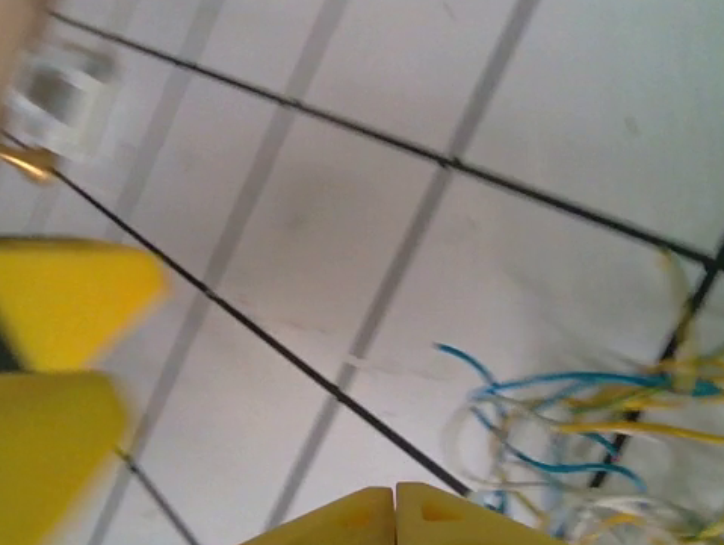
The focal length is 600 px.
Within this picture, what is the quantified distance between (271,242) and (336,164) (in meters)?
0.048

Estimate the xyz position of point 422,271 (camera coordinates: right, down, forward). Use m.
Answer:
(0.023, 0.000, 0.226)

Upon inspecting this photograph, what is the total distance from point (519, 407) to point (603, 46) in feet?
0.408

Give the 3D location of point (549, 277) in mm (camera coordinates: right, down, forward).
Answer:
(62, 2, 195)

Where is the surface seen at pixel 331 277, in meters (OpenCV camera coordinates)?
(-0.013, 0.002, 0.252)

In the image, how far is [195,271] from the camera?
0.308 m

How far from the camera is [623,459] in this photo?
0.557 feet

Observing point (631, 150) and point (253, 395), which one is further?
point (253, 395)

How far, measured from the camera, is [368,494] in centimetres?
8.4

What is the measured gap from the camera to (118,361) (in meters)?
0.333

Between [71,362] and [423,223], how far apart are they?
0.136 metres

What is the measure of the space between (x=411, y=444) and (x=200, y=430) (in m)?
0.118

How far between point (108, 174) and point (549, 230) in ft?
0.951

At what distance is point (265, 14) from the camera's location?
316 mm

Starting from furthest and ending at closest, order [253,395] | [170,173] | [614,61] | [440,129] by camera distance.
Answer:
1. [170,173]
2. [253,395]
3. [440,129]
4. [614,61]

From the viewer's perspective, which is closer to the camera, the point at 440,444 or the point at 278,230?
the point at 440,444

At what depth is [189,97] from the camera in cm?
34.3

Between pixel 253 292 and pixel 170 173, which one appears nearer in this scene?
pixel 253 292

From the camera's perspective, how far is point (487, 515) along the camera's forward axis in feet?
0.250

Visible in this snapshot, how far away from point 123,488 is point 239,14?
0.851ft

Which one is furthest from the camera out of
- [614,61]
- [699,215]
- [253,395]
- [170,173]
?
[170,173]

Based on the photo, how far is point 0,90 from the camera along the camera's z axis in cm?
54.1

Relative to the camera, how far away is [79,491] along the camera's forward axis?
0.357 feet
